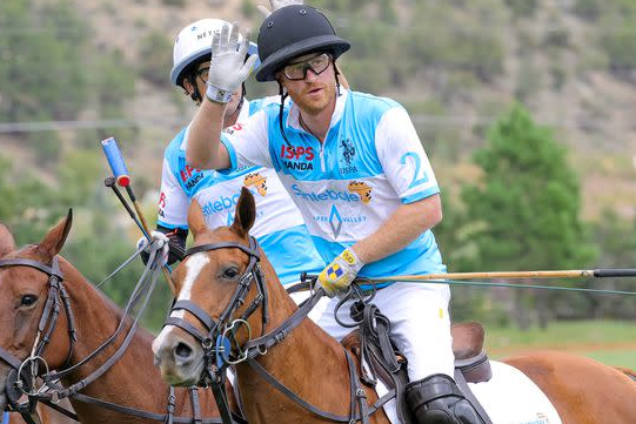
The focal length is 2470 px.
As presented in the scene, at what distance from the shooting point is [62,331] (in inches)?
465

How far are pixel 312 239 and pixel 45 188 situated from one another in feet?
222

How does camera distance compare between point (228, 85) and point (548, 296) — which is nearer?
point (228, 85)

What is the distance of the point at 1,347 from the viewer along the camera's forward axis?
11266 millimetres

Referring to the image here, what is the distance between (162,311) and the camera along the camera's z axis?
202 ft

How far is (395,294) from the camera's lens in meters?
11.5

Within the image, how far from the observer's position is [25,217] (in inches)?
2808

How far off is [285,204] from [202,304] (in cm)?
454

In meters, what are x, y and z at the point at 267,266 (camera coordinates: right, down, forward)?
(-0.21, 0.22, 10.16)

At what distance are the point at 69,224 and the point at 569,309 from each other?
185 feet

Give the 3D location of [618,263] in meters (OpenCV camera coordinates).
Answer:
(9.47, 1.63, 77.60)

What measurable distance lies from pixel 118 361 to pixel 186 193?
223 centimetres

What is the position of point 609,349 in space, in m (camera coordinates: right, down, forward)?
(6.12, 2.89, 51.79)

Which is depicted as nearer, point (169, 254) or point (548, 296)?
point (169, 254)

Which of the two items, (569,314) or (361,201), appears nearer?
(361,201)

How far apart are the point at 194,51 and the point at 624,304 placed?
56.8 metres

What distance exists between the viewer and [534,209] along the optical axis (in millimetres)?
65866

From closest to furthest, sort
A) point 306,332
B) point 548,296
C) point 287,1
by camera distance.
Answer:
1. point 306,332
2. point 287,1
3. point 548,296

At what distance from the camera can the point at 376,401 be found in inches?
426

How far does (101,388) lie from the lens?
1203 centimetres

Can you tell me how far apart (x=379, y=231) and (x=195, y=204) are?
0.94 m

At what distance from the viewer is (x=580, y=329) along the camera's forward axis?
61478 mm

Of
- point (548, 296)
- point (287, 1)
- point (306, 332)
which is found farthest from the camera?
point (548, 296)
